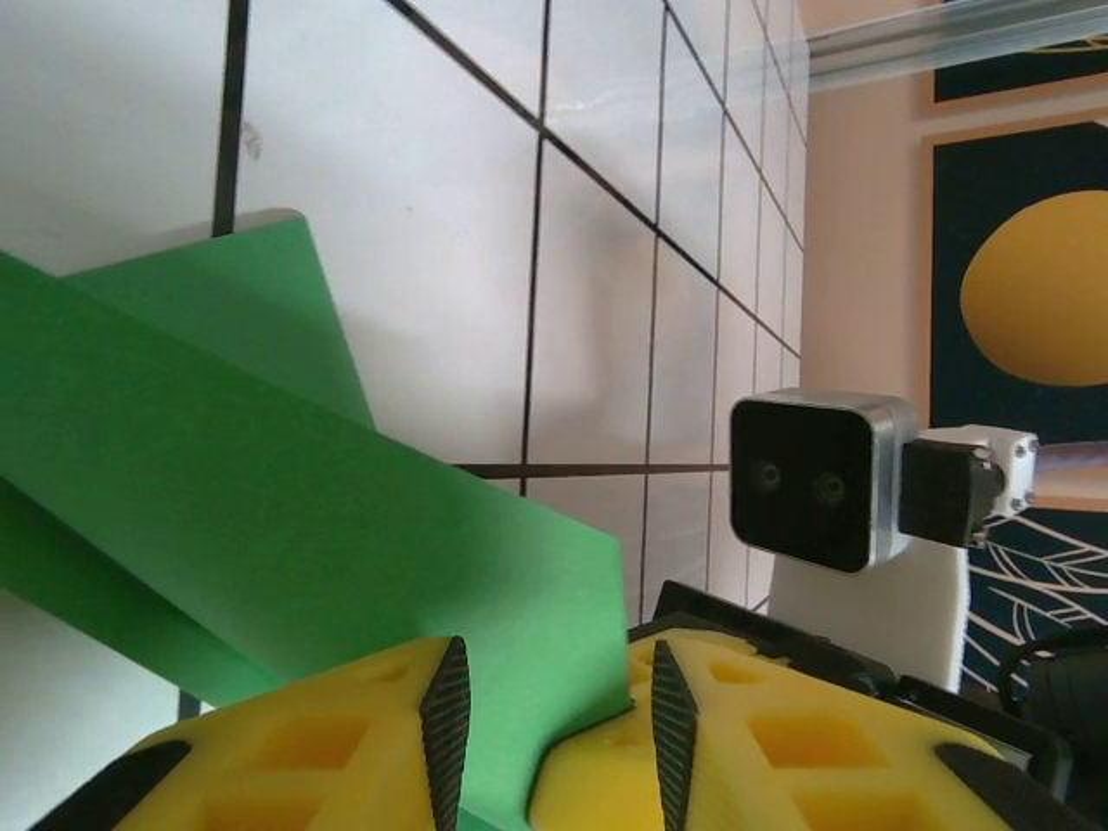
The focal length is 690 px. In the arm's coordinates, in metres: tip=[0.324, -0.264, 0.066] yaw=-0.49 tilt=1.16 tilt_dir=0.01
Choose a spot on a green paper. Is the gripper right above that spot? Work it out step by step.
Green paper: pixel (314, 541)
Spot straight below the gripper: (431, 645)
Gap right in the picture ≈ -0.013 m
Gap up in the picture ≈ 0.017 m
Picture right, in the arm's axes = (cos(yaw), sin(yaw)) = (cos(-0.49), sin(-0.49)) = (0.882, -0.471)
Picture up, in the arm's axes = (-sin(yaw), cos(yaw)) = (0.471, 0.882)
Move = gap right * picture right + gap up * picture up = -0.013 * (0.882, -0.471) + 0.017 * (0.471, 0.882) = (-0.003, 0.021) m
New position = tip + move = (0.324, -0.264) + (-0.003, 0.021) = (0.321, -0.243) m
Length of the move = sqrt((-0.003)^2 + 0.021^2) = 0.021 m
Lined up (within 0.02 m)? 0.021 >= 0.02, so no
